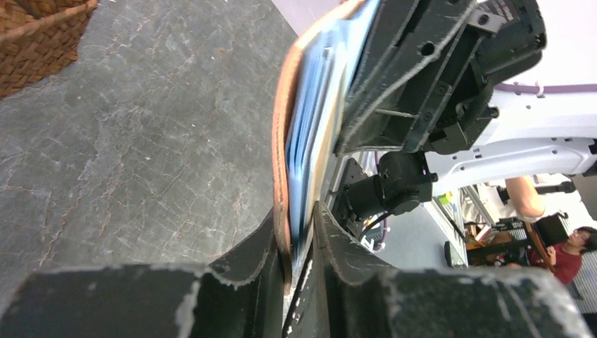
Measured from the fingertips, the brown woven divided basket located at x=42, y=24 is twenty centimetres away.
